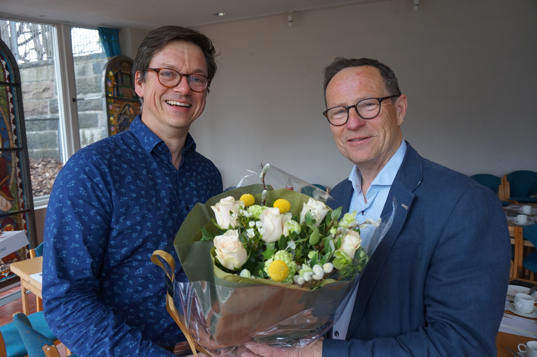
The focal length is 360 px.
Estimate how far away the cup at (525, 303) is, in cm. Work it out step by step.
Edges: (513, 303), (534, 303)
Physical size ≈ 9.4 cm
Size in the image = 534 - 513 = 21 px
Depth = focal length · physical size / size in the image = 360 · 9.4 / 21 = 161.1 cm
